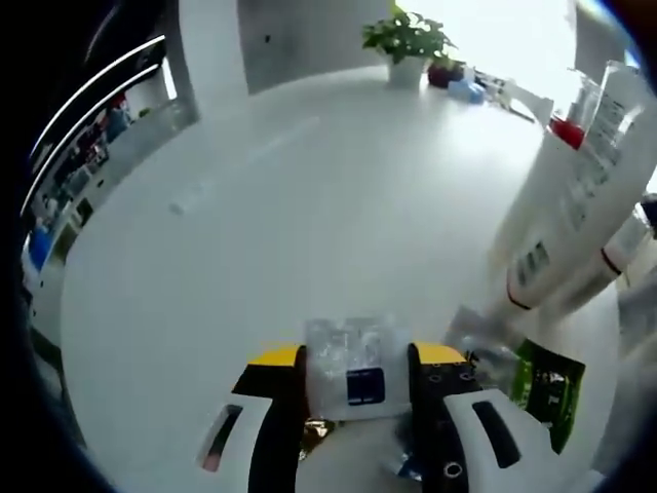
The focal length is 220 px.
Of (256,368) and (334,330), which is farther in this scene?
(334,330)

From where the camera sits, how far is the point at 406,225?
0.18 metres

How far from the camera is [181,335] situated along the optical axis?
12.9 cm

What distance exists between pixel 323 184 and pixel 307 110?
1.027 ft

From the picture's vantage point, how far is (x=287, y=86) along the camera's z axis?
683 mm

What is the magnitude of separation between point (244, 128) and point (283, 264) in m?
0.39

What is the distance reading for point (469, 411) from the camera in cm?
4.8

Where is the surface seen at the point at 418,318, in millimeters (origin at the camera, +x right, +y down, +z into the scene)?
(47, 44, 136)

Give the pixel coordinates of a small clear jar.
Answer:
[349,365]

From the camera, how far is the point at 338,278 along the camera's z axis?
15.7 centimetres

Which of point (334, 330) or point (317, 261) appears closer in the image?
point (334, 330)

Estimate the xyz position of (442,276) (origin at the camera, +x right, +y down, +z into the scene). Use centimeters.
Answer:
(7.1, 1.8, 15.3)

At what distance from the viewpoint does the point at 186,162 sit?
1.038ft

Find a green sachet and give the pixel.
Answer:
[544, 385]

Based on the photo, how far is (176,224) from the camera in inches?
8.17

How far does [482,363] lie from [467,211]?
0.15 metres

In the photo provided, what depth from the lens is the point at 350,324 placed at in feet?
0.40

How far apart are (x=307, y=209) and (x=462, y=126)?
37.2 cm

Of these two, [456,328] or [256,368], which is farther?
[456,328]
